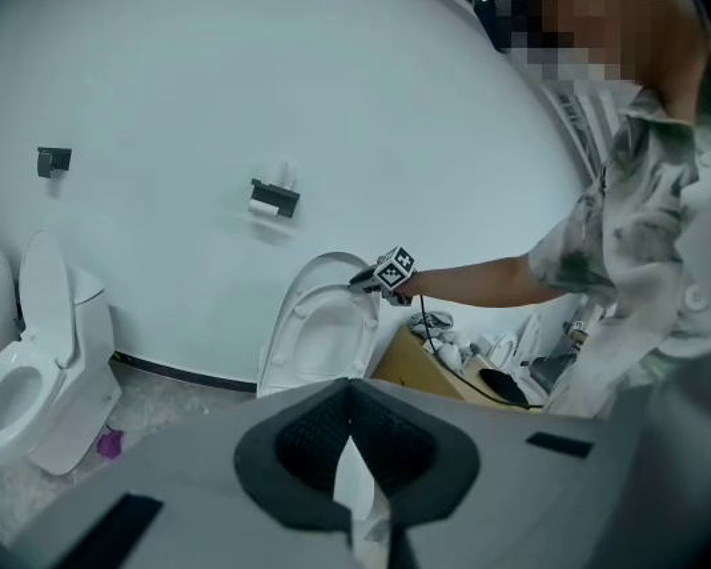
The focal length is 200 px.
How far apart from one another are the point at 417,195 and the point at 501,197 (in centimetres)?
68.0

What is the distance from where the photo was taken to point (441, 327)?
1.134 m

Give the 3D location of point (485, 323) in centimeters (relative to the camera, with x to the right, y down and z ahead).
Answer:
(106.8, 32.5, 148.6)

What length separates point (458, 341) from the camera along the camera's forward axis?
1114 millimetres

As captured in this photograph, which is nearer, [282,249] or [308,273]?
[308,273]

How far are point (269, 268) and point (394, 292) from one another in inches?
22.28

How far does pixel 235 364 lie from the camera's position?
966 mm

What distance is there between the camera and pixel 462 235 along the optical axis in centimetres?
107.2

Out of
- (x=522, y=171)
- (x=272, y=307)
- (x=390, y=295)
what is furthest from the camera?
(x=522, y=171)

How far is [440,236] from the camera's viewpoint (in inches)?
40.32

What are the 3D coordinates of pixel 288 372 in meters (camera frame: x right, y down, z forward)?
(-0.257, 0.341, 0.719)

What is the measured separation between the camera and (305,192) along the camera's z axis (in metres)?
0.742

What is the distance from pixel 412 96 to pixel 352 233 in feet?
2.337

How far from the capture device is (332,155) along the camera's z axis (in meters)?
0.710

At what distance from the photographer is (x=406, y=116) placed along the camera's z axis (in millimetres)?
723

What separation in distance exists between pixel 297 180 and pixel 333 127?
0.262 metres

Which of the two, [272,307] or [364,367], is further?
[272,307]

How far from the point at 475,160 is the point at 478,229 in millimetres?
408

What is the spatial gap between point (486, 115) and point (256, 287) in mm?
1556

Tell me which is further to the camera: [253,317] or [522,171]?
[522,171]

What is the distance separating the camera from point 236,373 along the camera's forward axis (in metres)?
0.995

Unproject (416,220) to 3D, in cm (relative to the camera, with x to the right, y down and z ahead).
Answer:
(30.1, -31.5, 94.2)

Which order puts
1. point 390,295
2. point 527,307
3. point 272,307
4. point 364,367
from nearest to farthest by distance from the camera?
point 390,295 < point 364,367 < point 272,307 < point 527,307
